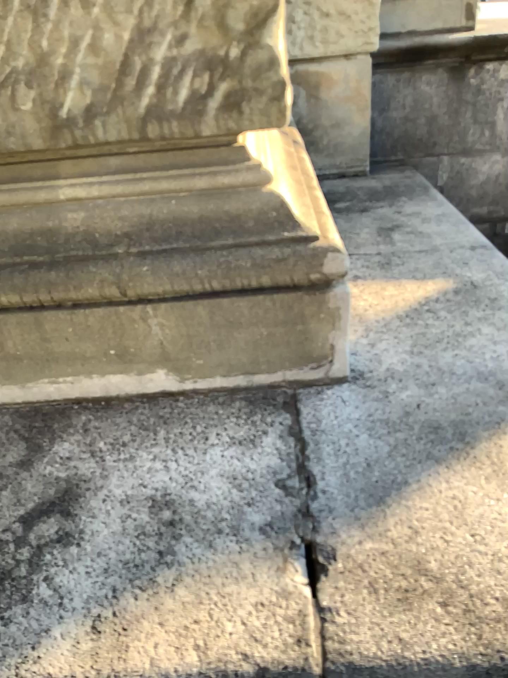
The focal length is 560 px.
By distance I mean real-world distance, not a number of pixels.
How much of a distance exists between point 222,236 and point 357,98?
1893 millimetres

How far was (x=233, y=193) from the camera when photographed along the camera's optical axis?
1.22 metres

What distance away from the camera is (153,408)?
1.29 meters

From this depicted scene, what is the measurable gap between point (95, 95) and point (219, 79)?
0.81ft

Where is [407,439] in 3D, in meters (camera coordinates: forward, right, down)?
(1.12, 0.31, 0.22)

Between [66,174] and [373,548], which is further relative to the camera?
[66,174]

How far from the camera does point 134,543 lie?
969 millimetres

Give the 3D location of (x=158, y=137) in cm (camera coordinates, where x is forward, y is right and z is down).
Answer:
(113, -19, -39)

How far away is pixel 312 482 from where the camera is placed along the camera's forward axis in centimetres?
105

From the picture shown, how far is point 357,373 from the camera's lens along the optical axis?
1.33 metres

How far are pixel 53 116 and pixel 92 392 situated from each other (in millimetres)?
605

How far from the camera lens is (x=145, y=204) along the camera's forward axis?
1234 mm

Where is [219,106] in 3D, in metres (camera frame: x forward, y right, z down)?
(1.10, -0.07, -0.44)

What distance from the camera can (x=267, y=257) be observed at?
116cm

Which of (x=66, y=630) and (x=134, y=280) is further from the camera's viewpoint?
(x=134, y=280)

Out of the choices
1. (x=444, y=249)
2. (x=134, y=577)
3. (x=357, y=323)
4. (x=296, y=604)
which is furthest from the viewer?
(x=444, y=249)

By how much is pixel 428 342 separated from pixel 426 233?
794 mm

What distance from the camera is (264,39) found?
105 cm

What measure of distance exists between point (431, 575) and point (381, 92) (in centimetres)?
270

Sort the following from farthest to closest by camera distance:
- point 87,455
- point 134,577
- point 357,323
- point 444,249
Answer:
1. point 444,249
2. point 357,323
3. point 87,455
4. point 134,577

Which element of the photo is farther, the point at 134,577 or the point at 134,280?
the point at 134,280

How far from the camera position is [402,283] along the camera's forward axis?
1.75 meters

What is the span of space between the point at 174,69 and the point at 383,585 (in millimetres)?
981
